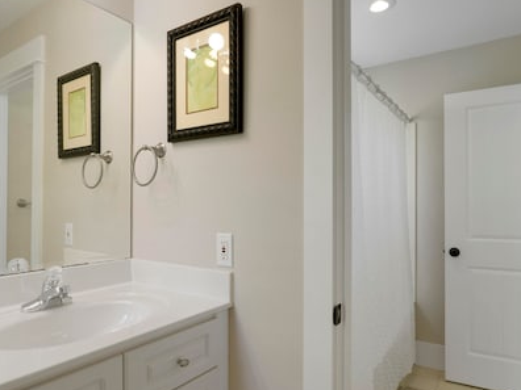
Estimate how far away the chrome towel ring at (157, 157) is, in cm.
141.2
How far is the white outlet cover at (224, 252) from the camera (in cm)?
121.0
